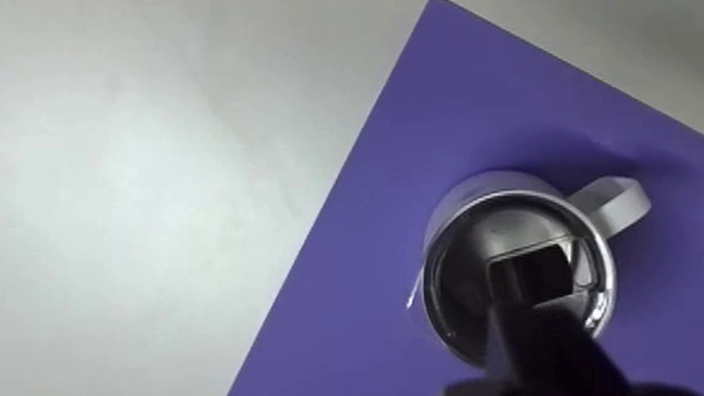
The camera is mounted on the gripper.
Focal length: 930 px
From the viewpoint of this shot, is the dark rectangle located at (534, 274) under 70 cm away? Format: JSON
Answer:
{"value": true}
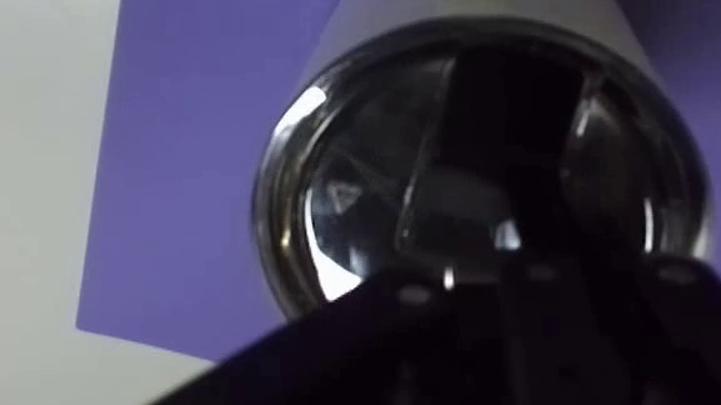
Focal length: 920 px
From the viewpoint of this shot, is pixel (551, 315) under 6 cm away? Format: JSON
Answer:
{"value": false}
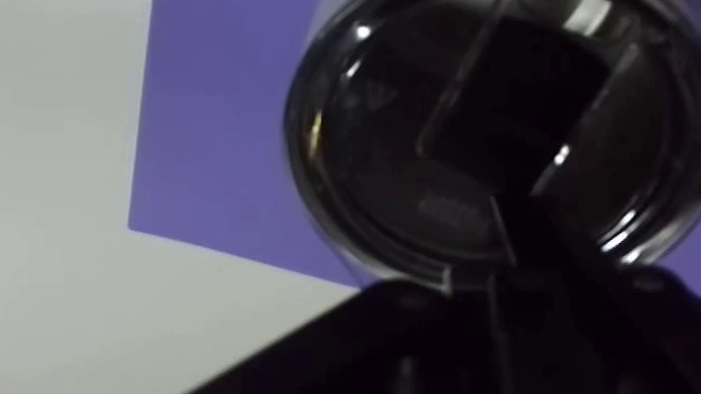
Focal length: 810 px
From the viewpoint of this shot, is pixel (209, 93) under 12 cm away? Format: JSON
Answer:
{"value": false}
